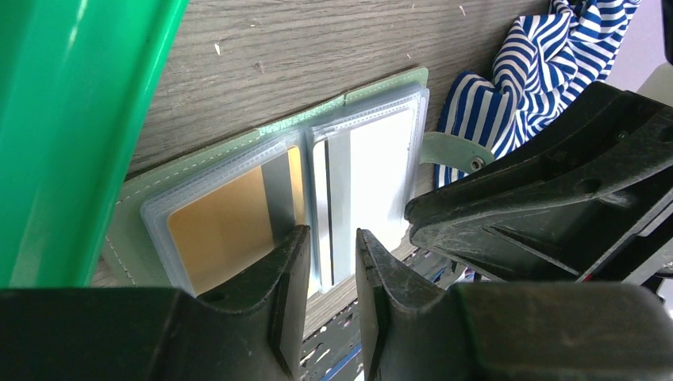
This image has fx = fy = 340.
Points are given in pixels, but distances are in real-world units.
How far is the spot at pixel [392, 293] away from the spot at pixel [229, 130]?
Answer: Around 7.4 cm.
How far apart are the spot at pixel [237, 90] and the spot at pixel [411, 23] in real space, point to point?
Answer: I get 9.3 cm.
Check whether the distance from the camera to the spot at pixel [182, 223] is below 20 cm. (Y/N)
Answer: Y.
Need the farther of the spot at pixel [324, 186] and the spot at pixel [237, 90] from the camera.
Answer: The farther one is the spot at pixel [324, 186].
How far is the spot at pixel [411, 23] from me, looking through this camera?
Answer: Looks like 15.7 cm.
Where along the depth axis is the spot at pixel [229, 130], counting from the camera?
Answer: Maybe 11.4 cm.
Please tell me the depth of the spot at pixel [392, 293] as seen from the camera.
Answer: 7.6 cm.
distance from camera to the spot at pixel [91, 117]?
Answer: Roughly 5.8 cm from the viewpoint.
